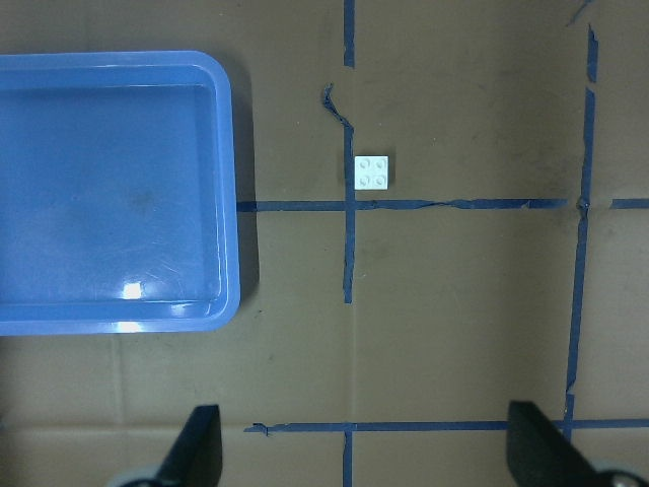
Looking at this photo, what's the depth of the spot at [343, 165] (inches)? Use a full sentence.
Measured from the camera, the spot at [343, 165] is 18.6 inches away.
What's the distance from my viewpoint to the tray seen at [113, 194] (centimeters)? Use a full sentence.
The range from the camera to the tray seen at [113, 194] is 47.3 centimeters.
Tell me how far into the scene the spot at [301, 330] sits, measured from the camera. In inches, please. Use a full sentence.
The distance from the camera to the spot at [301, 330] is 19.5 inches.
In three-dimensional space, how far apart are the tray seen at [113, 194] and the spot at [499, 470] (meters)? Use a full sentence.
The spot at [499, 470] lies at a distance from the tray seen at [113, 194] of about 0.508 meters.
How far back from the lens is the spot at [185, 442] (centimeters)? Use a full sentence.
From the lens, the spot at [185, 442] is about 12.0 centimeters away.
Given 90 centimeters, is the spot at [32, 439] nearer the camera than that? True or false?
True
